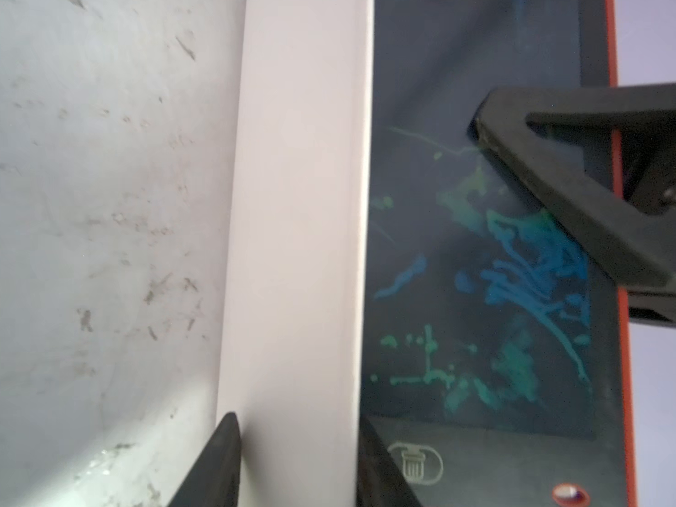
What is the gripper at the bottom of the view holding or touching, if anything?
a long white bar or panel
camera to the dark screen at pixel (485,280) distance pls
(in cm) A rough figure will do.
12 centimetres.
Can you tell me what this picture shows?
A long pale panel runs between two dark gripper fingers, with a scuffed white surface on the left and a red-edged dark drawing tablet with blue and green scribbles on the right.
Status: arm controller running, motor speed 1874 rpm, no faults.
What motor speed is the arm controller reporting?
The reported motor speed is 1874 rpm.
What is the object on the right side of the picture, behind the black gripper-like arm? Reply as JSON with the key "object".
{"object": "drawing tablet"}
